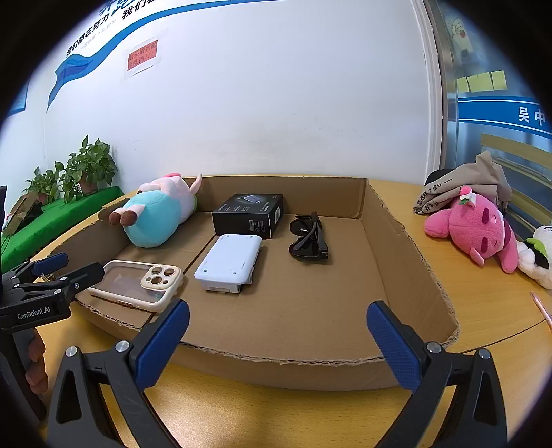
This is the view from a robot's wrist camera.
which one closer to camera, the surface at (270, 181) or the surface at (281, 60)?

Between the surface at (270, 181) and the surface at (281, 60), the lens is nearest to the surface at (270, 181).

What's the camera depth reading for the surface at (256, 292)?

Along the camera's viewing axis, the surface at (256, 292) is 0.233 m out.

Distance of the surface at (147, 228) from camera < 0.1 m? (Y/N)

N

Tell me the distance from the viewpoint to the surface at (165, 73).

Judging by eye, the surface at (165, 73) is 0.680 m from the camera.

